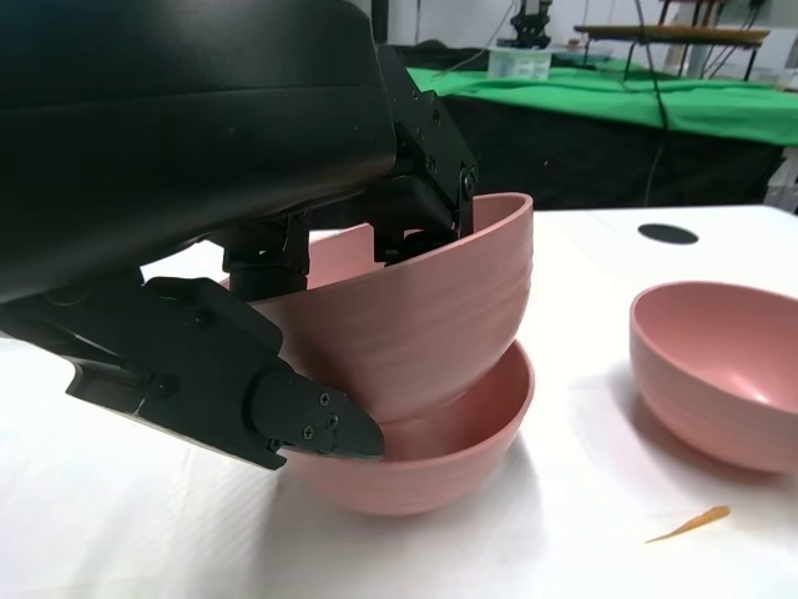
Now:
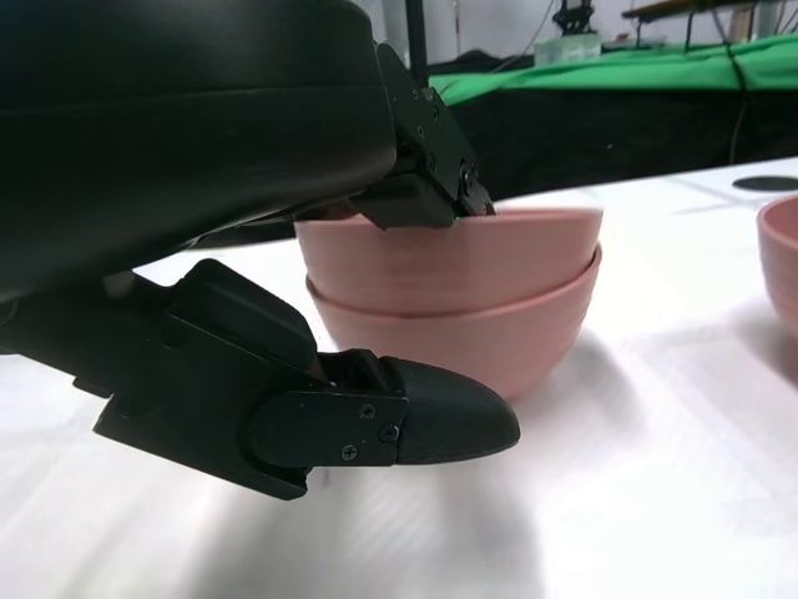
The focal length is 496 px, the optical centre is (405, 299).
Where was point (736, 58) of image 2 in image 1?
[662, 98]
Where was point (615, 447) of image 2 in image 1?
[504, 479]
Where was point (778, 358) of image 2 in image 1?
[633, 413]
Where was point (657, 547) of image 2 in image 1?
[521, 560]
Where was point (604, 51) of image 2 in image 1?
[553, 65]
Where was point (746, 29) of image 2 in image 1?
[680, 56]
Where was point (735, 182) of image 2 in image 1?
[639, 227]
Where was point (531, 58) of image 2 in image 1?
[486, 57]
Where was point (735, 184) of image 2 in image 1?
[639, 229]
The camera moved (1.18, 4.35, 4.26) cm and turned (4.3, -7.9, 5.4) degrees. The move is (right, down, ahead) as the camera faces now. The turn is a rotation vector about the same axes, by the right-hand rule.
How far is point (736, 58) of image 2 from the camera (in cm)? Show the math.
Match in image 1: (662, 98)
Lens distortion: small
Corrected for the turn = (662, 98) rotated by (-4.3, 7.9, -5.4) degrees = (726, 98)
Disparity in y = 98 - 58 = 40 px
Pixels from centre = 98 - 299 = -201 px
Depth = (focal length × move down - pixels from centre × move ahead) / disparity = (496 × 4.35 - (-201) × 4.26) / 40 = (2157.6 - (-856.26)) / 40 = 3013.86 / 40 = 75.3 cm
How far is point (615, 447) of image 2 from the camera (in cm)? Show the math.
Match in image 1: (504, 479)
Lens distortion: small
Corrected for the turn = (504, 479) rotated by (-4.3, 7.9, -5.4) degrees = (602, 517)
Disparity in y = 517 - 447 = 70 px
Pixels from centre = 517 - 299 = 218 px
Depth = (focal length × move down - pixels from centre × move ahead) / disparity = (496 × 4.35 - 218 × 4.26) / 70 = (2157.6 - 928.68) / 70 = 1228.92 / 70 = 17.6 cm
